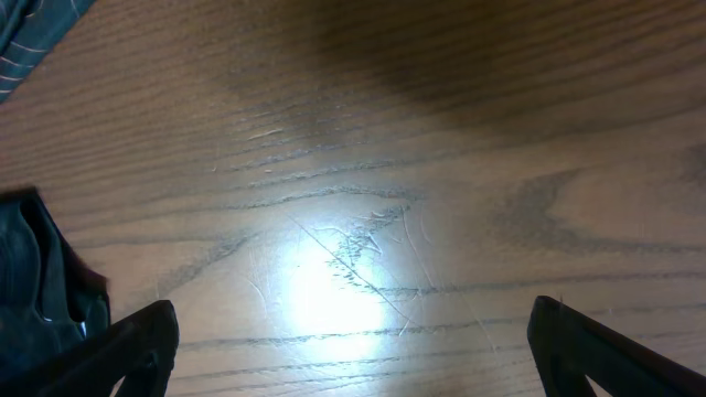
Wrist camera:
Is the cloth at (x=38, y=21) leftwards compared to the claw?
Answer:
Yes
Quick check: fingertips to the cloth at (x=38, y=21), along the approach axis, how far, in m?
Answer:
Approx. 0.109 m.
